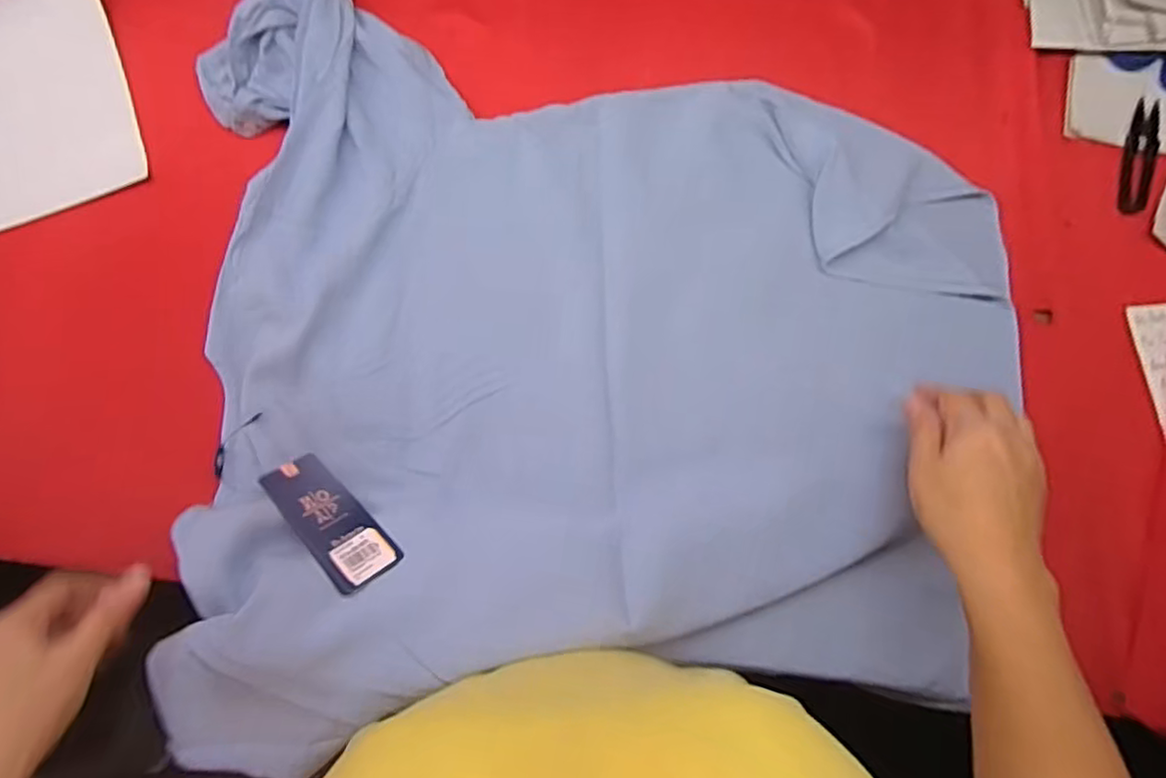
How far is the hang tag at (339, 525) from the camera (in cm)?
45.7
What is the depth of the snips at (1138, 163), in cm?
52.2
